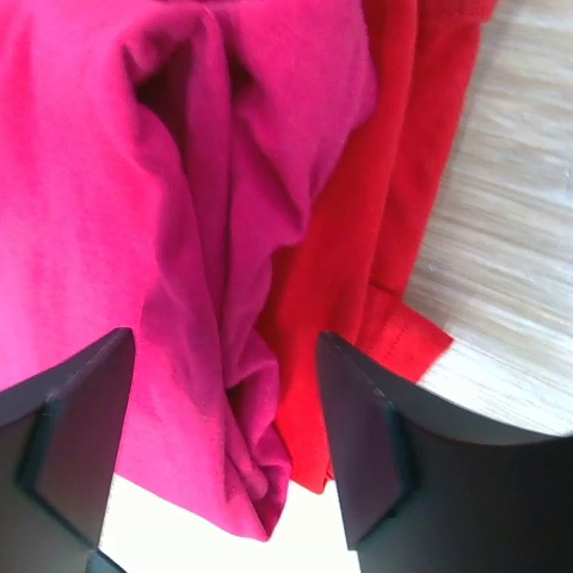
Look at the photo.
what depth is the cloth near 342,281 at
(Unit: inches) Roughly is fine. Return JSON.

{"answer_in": 6}

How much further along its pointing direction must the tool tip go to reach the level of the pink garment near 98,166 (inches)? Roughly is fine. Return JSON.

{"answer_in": 1}

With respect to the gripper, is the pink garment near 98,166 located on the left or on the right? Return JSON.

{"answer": "left"}

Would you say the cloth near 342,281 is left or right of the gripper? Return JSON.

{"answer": "right"}

